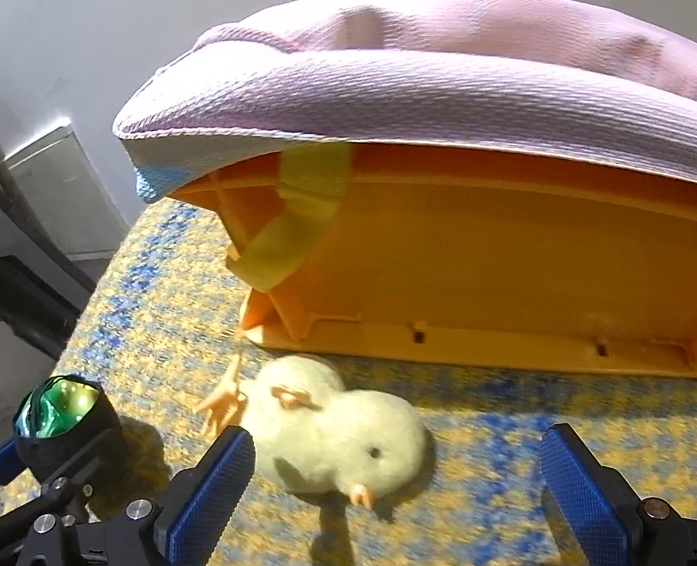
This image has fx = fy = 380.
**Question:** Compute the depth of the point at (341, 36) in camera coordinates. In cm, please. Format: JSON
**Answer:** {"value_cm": 17.1}

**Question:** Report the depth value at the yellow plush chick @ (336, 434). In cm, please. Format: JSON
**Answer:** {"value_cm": 14.1}

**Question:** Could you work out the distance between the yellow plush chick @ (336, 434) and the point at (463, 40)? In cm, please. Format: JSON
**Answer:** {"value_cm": 21.4}

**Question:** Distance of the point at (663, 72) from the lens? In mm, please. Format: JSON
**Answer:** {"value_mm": 142}

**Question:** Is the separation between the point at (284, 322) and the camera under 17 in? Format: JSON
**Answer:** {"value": true}

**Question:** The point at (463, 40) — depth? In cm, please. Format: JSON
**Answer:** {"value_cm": 18.0}

